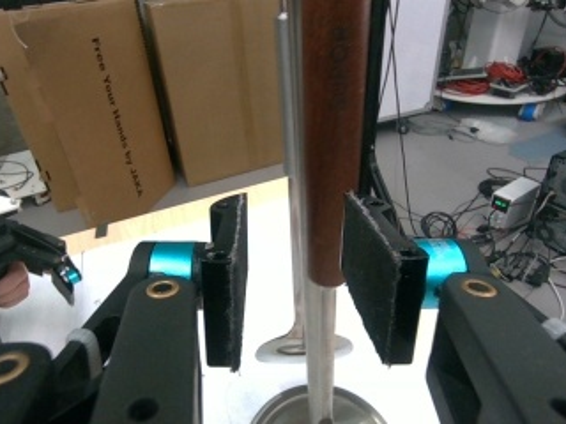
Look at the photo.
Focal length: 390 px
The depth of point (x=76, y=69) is 1.32 m.
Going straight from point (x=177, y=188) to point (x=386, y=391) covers 1.77 m.
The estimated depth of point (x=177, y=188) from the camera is 2.01 m.
